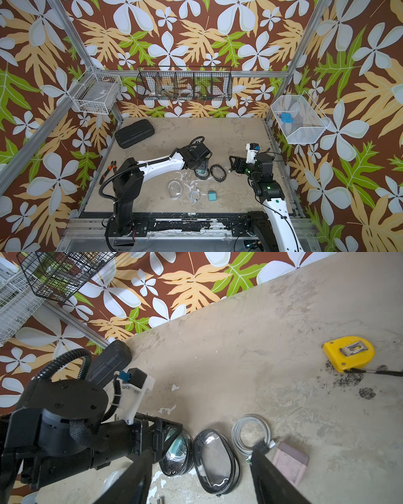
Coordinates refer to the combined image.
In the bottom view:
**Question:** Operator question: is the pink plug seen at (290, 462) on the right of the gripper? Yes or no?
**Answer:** yes

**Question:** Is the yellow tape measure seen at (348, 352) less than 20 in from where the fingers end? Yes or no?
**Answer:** yes

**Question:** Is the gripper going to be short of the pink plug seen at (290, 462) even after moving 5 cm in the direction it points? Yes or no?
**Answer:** yes

